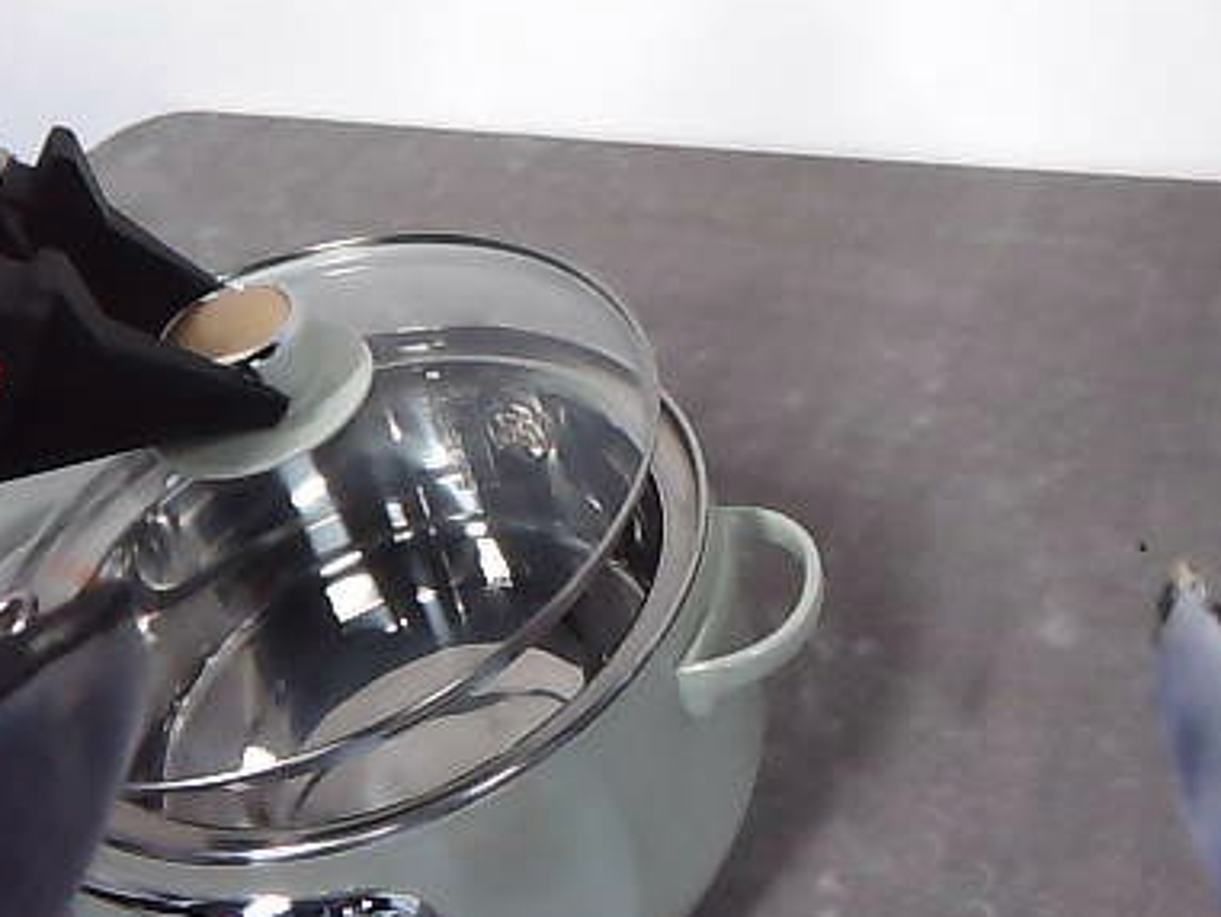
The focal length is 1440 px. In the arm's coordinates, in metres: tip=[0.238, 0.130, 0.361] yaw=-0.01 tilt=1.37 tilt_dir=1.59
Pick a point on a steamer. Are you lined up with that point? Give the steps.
Steamer: pixel (568, 832)
Spot straight below the gripper: below the image
Offset right in the image ≈ -0.054 m
Offset up in the image ≈ 0.169 m
Image right, in the arm's axes = (cos(yaw), sin(yaw)) = (cos(-0.01), sin(-0.01)) = (1.000, -0.010)
Image up, in the arm's axes = (-sin(yaw), cos(yaw)) = (0.010, 1.000)
Move = offset right * image right + offset up * image up = -0.054 * (1.000, -0.010) + 0.169 * (0.010, 1.000) = (-0.052, 0.170) m
Target = tip + move = (0.238, 0.130) + (-0.052, 0.170) = (0.186, 0.300) m
Distance to move = sqrt((-0.052)^2 + 0.170^2) = 0.178 m
Lined up (within 0.02 m)? 0.178 >= 0.02, so no
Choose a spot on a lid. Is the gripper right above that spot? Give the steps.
Lid: pixel (440, 508)
Spot straight below the gripper: below the image
Offset right in the image ≈ -0.115 m
Offset up in the image ≈ 0.338 m
Image right, in the arm's axes = (cos(yaw), sin(yaw)) = (cos(-0.01), sin(-0.01)) = (1.000, -0.010)
Image up, in the arm's axes = (-sin(yaw), cos(yaw)) = (0.010, 1.000)
Move = offset right * image right + offset up * image up = -0.115 * (1.000, -0.010) + 0.338 * (0.010, 1.000) = (-0.112, 0.339) m
Target = tip + move = (0.238, 0.130) + (-0.112, 0.339) = (0.126, 0.469) m
Distance to move = sqrt((-0.112)^2 + 0.339^2) = 0.357 m
Lined up (within 0.02 m)? 0.357 >= 0.02, so no
